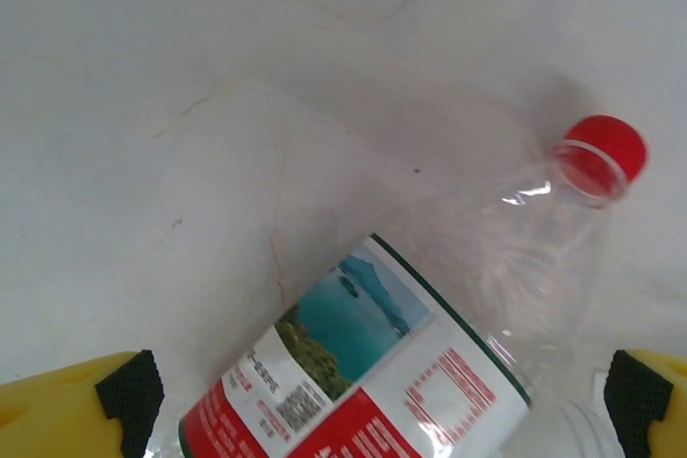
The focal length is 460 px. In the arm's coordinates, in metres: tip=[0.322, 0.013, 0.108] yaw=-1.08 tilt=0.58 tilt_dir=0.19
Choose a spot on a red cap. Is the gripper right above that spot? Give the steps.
Red cap: at (600, 145)
Spot straight below the gripper: (348, 331)
Gap right in the picture ≈ 0.095 m
Gap up in the picture ≈ 0.063 m
Picture right, in the arm's axes = (cos(yaw), sin(yaw)) = (cos(-1.08), sin(-1.08)) = (0.471, -0.882)
Picture up, in the arm's axes = (-sin(yaw), cos(yaw)) = (0.882, 0.471)
Move = gap right × picture right + gap up × picture up = 0.095 × (0.471, -0.882) + 0.063 × (0.882, 0.471) = (0.100, -0.054) m
Target = tip + move = (0.322, 0.013) + (0.100, -0.054) = (0.422, -0.041) m
Distance to move = √(0.100² + (-0.054)²) = 0.114 m
Lined up (within 0.02 m)? 0.114 ≥ 0.02, so no
